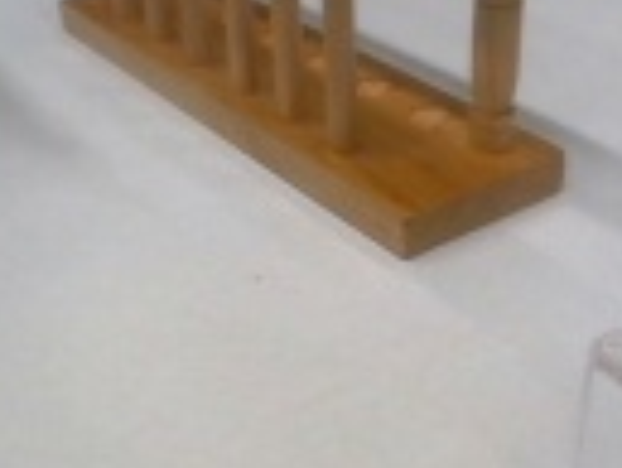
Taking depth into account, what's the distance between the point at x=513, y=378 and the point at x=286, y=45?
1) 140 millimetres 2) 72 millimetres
1

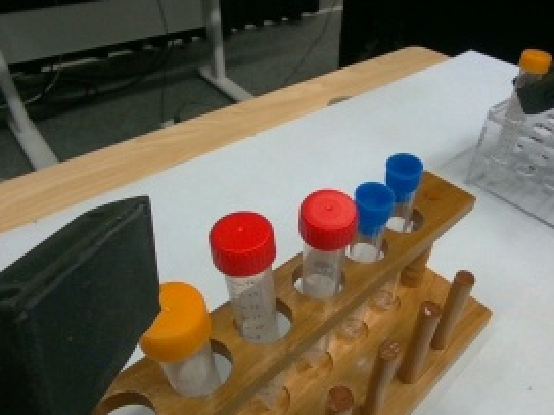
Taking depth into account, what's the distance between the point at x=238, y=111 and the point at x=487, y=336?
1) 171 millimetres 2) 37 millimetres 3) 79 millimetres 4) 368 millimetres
4

